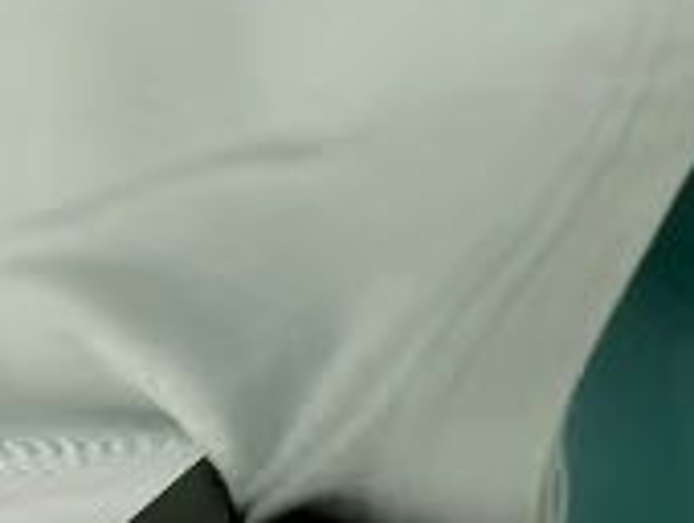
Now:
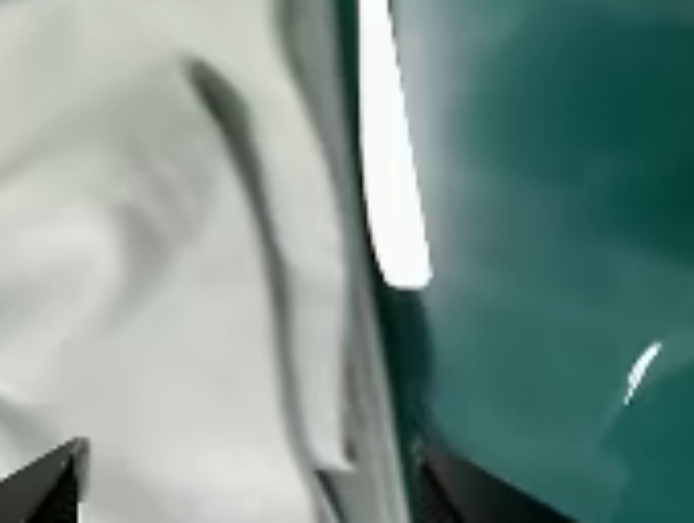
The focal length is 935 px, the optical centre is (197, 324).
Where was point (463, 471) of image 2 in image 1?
on the gripper
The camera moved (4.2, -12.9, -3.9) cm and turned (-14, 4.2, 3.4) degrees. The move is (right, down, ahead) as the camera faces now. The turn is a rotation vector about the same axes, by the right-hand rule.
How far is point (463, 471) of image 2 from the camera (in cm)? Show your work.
Match in image 1: it moves with the camera, so can't triangulate
Depth by eye: about 14.7 cm
